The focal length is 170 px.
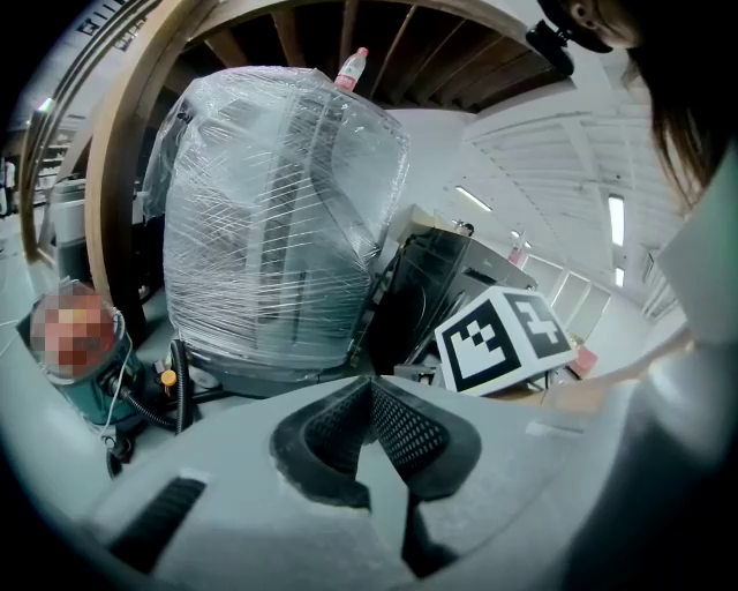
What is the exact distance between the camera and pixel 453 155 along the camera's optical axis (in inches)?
63.69

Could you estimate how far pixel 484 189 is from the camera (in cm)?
325.3

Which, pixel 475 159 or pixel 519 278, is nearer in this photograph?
pixel 519 278

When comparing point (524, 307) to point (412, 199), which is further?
point (412, 199)

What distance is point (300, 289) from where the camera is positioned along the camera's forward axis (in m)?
0.43

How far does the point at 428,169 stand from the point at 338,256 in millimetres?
1878

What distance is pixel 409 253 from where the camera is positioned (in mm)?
953

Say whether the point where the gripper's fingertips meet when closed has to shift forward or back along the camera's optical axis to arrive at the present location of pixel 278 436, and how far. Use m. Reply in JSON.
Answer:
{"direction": "back", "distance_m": 0.061}

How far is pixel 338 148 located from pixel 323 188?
100 millimetres

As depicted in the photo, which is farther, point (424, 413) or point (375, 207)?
point (375, 207)

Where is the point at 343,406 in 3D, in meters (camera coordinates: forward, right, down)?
(0.081, -0.014, 0.061)

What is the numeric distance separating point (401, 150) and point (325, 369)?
763mm

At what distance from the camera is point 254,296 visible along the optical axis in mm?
396

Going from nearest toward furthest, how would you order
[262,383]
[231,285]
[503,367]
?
[503,367]
[231,285]
[262,383]

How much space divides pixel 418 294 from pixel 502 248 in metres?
6.84

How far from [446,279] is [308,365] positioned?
0.58m

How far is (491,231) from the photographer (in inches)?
198.64

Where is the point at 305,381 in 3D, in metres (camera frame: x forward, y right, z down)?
(0.588, -0.242, 0.341)

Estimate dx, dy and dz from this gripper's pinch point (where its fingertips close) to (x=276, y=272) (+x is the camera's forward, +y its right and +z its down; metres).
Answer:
(0.281, -0.234, -0.096)

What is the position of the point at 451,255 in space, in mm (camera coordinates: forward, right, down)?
(610, 306, -131)

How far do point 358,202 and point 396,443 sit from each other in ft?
1.49

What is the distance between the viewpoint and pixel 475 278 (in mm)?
588

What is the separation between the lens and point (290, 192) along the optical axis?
1.079 feet

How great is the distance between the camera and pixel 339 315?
1.728ft

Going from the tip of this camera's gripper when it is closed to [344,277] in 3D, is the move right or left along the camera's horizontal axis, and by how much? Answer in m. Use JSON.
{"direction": "left", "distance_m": 0.077}

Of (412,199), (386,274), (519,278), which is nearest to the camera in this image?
(519,278)

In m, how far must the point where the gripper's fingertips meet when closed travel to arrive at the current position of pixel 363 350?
1.05
